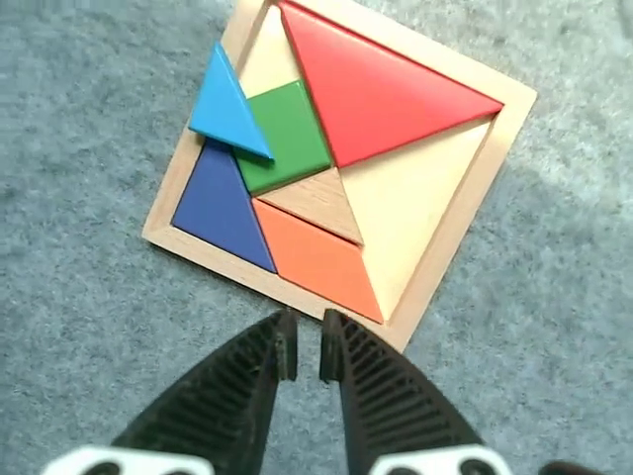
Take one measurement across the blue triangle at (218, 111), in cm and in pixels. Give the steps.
Actual size ~ 2.3 cm
Edge pixels: (189, 125), (245, 99)
Size in the image = sqrt((245 - 189)**2 + (125 - 99)**2) = 62 px
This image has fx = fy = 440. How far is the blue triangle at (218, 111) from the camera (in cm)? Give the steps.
Distance from the camera = focal length * actual size / size in the image = 440 * 2.3 / 62 = 16.3 cm
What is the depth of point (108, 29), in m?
0.184
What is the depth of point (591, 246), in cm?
18.9
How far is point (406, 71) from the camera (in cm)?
17.3
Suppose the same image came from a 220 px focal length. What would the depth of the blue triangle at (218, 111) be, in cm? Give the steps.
Distance from the camera = focal length * actual size / size in the image = 220 * 2.3 / 62 = 8.2 cm
